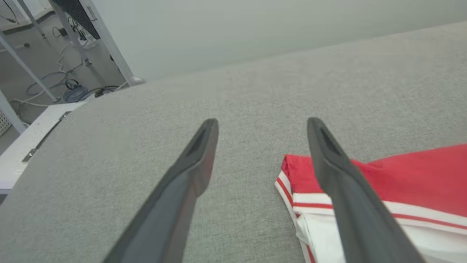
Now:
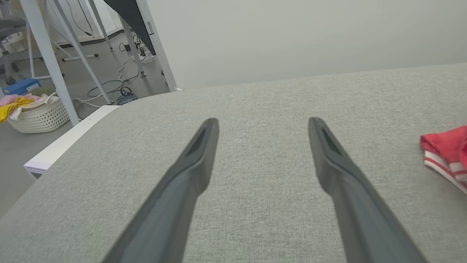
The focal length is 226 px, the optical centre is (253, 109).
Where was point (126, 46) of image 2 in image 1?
[61, 30]
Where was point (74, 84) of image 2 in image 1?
[6, 82]
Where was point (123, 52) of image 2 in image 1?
[59, 38]
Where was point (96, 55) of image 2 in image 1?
[26, 44]
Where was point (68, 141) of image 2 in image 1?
[18, 152]
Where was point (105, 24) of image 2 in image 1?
[30, 7]
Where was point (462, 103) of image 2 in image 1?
[422, 74]
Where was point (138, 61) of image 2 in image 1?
[79, 47]
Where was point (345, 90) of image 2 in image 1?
[317, 70]
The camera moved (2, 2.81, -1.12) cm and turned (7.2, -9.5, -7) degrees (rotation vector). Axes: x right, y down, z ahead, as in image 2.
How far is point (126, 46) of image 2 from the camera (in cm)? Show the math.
Match in image 1: (61, 30)
Lens distortion: too large to triangulate
Depth ≈ 225.1 cm
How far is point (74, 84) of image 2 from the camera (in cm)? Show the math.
Match in image 1: (6, 82)
Lens distortion: too large to triangulate
Depth ≈ 168.1 cm
